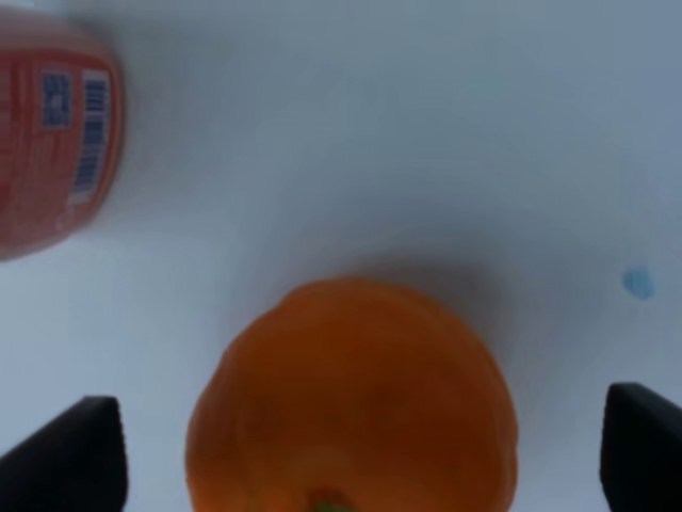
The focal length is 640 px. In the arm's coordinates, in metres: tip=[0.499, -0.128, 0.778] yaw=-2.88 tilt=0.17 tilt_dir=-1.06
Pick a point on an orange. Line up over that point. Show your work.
Orange: at (352, 395)
Going straight down, the gripper lands at: (364, 425)
Offset right in the picture ≈ -0.003 m
Offset up in the picture ≈ 0.005 m
Picture right, in the arm's axes = (cos(yaw), sin(yaw)) = (cos(-2.88), sin(-2.88)) = (-0.966, -0.259)
Picture up, in the arm's axes = (-sin(yaw), cos(yaw)) = (0.259, -0.966)
Move = offset right × picture right + offset up × picture up = -0.003 × (-0.966, -0.259) + 0.005 × (0.259, -0.966) = (0.004, -0.004) m
New position = tip + move = (0.499, -0.128) + (0.004, -0.004) = (0.503, -0.132) m
Length of the move = √(0.004² + (-0.004)²) = 0.006 m
Already lined up (within 0.02 m)? 0.006 < 0.02, so yes
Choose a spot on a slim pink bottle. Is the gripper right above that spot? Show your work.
Slim pink bottle: at (53, 128)
Going straight down, the gripper lands at: (364, 425)
Offset right in the picture ≈ -0.062 m
Offset up in the picture ≈ 0.054 m
Picture right, in the arm's axes = (cos(yaw), sin(yaw)) = (cos(-2.88), sin(-2.88)) = (-0.966, -0.259)
Picture up, in the arm's axes = (-sin(yaw), cos(yaw)) = (0.259, -0.966)
Move = offset right × picture right + offset up × picture up = -0.062 × (-0.966, -0.259) + 0.054 × (0.259, -0.966) = (0.074, -0.036) m
New position = tip + move = (0.499, -0.128) + (0.074, -0.036) = (0.573, -0.164) m
Length of the move = √(0.074² + (-0.036)²) = 0.082 m
Lined up (within 0.02 m)? 0.082 ≥ 0.02, so no
